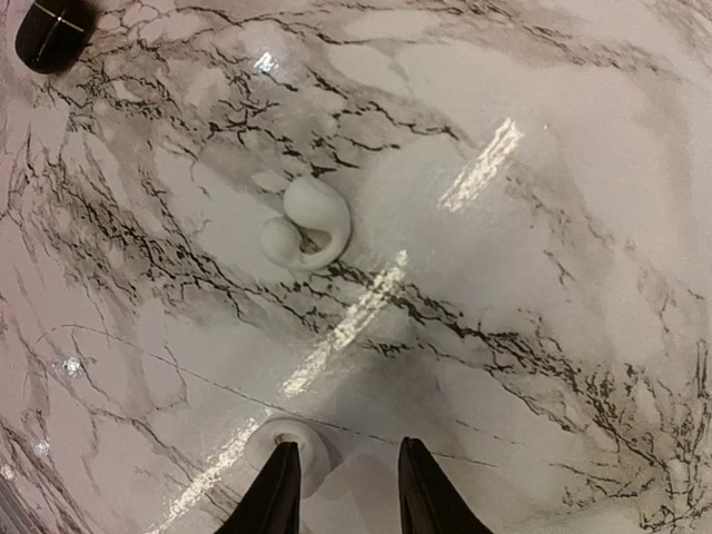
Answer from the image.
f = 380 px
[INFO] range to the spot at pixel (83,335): 14.0 cm
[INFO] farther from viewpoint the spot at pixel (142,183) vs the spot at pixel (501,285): the spot at pixel (142,183)
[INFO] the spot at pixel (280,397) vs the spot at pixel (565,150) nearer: the spot at pixel (565,150)
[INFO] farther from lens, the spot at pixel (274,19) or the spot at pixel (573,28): the spot at pixel (274,19)
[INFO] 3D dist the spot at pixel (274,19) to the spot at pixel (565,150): 10.4 cm
